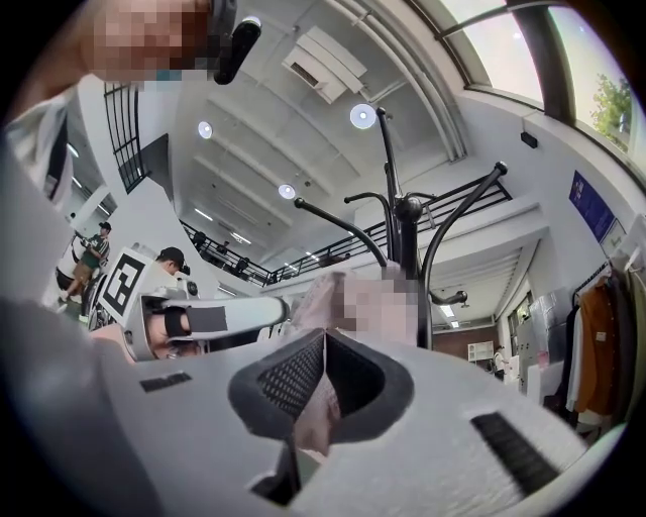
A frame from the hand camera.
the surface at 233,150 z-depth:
13.4 feet
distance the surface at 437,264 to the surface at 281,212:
20.3 feet
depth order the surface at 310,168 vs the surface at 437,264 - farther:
the surface at 310,168
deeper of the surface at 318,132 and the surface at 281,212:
the surface at 281,212
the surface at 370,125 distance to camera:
7.7 feet
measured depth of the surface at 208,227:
25.3 feet
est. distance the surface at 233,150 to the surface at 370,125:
14.7 feet
